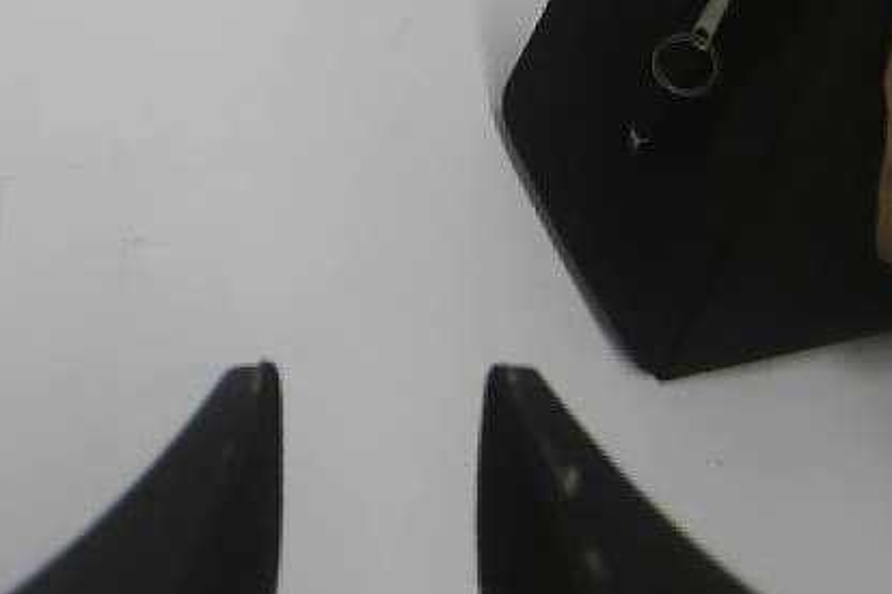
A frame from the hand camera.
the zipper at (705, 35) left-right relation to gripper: right
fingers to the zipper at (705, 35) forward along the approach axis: 8.9 in
